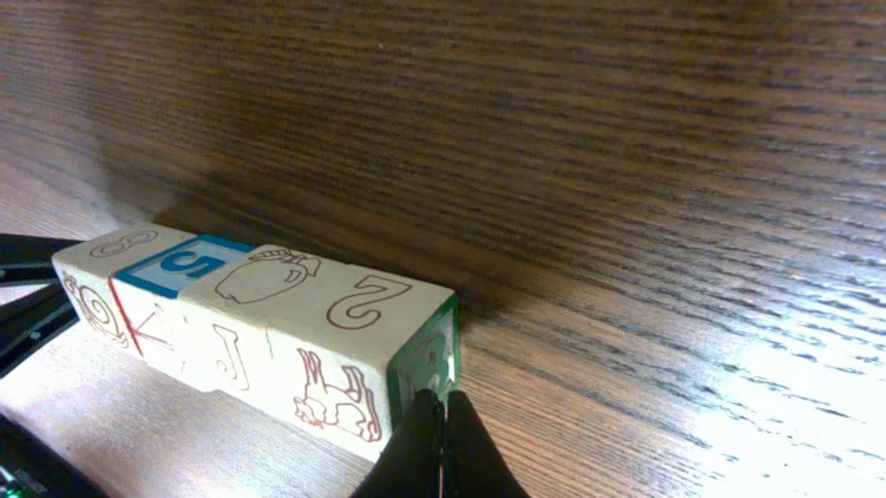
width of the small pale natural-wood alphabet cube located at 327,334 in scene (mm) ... 39
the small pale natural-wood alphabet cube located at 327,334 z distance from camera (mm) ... 91
